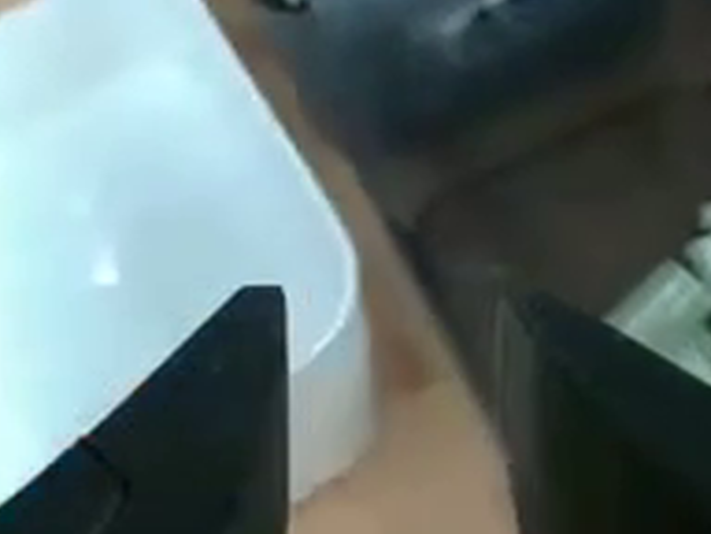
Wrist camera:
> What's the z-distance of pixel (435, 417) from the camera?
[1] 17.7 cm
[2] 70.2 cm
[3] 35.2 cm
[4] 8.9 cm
3
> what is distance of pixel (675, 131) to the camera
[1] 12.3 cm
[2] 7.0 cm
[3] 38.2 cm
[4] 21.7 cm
3
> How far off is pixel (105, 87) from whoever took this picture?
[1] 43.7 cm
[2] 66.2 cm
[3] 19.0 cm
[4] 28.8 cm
1
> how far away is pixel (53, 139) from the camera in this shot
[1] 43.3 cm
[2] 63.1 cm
1
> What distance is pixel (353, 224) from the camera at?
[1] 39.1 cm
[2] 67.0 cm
1
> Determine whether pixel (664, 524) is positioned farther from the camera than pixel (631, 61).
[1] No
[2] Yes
1
